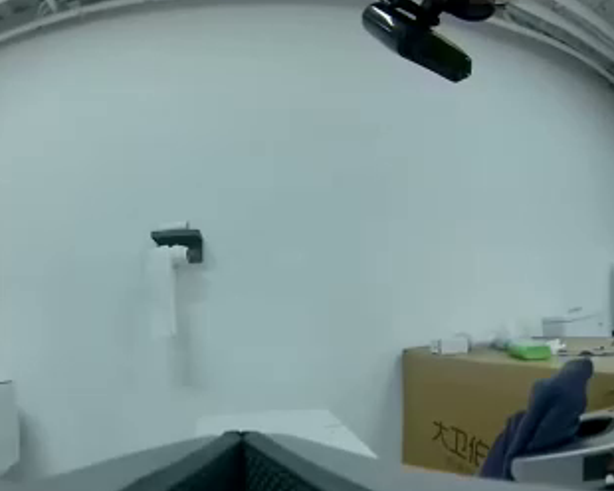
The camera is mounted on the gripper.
Let me know the depth of point (313, 345). (Unit: millimeters) Roughly is fine. Format: JSON
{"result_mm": 1018}
Let me know the depth of point (32, 105). (Unit: millimeters) Roughly is fine. Format: JSON
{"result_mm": 1015}
Let me know the depth of point (199, 185). (Unit: millimeters) Roughly is fine. Format: JSON
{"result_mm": 1076}
Let me know the depth of point (220, 383). (Unit: millimeters) Roughly is fine. Format: JSON
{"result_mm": 915}
Let me know the depth of point (4, 319). (Unit: millimeters) Roughly is fine. Format: JSON
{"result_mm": 769}
Let me know the depth of point (70, 290). (Unit: millimeters) Roughly is fine. Format: JSON
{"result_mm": 868}
What is the distance between the camera and point (333, 22) in millimeters? Roughly is fine. Format: JSON
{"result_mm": 1457}
I'd like to know the distance between point (4, 319) and point (70, 290). (Unit: millimeters) Roughly is fine. Format: JSON
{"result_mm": 339}
